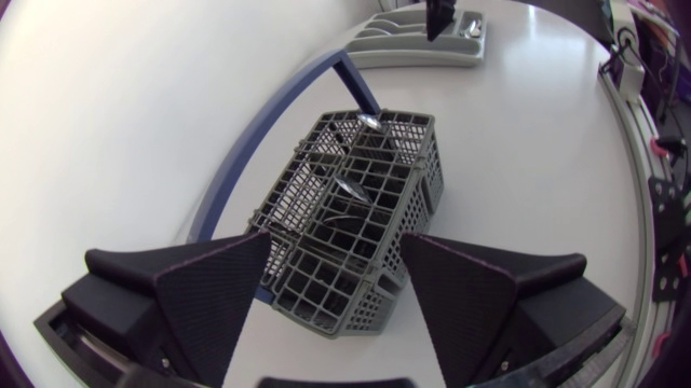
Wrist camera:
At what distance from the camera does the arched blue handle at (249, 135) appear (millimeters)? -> 151 mm
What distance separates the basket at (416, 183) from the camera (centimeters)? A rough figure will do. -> 20 cm
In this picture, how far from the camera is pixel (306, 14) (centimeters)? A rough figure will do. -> 80 cm
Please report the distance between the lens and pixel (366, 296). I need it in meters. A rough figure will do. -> 0.18 m
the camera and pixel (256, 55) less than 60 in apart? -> Yes
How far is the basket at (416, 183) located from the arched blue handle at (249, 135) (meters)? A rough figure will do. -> 0.14 m
